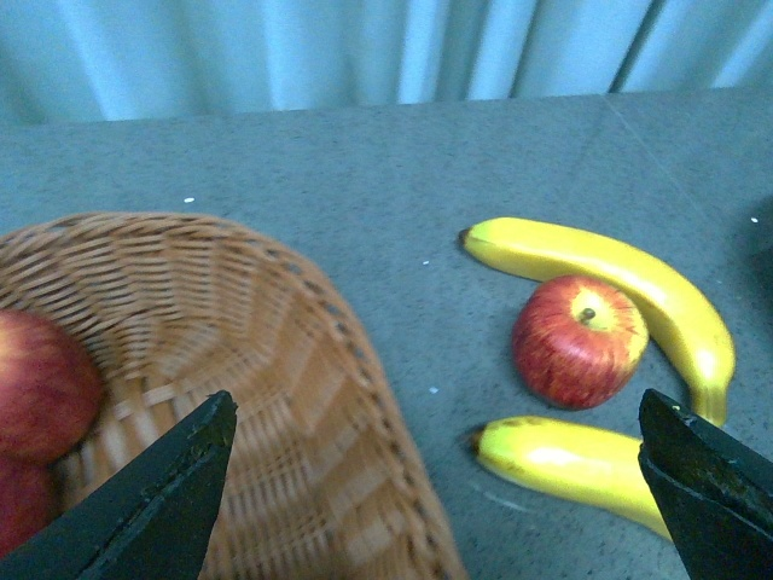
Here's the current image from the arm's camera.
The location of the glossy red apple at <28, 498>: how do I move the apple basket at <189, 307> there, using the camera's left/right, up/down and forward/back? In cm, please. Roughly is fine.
left 3 centimeters, down 7 centimeters and back 9 centimeters

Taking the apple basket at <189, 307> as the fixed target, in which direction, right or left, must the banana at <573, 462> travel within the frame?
left

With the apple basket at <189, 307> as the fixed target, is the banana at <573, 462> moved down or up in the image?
up

